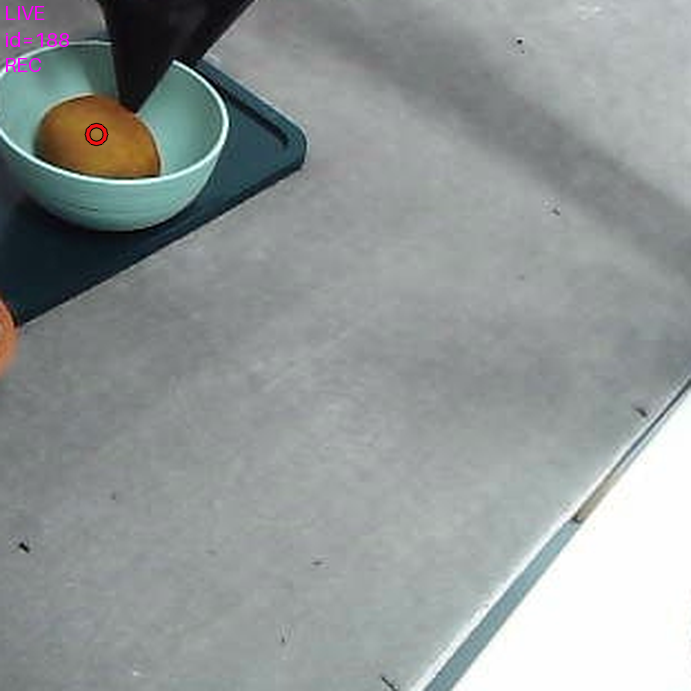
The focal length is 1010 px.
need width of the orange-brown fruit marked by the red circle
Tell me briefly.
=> Roughly 6.1 cm.
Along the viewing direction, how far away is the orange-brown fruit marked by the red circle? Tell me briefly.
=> Approximately 52.0 cm.
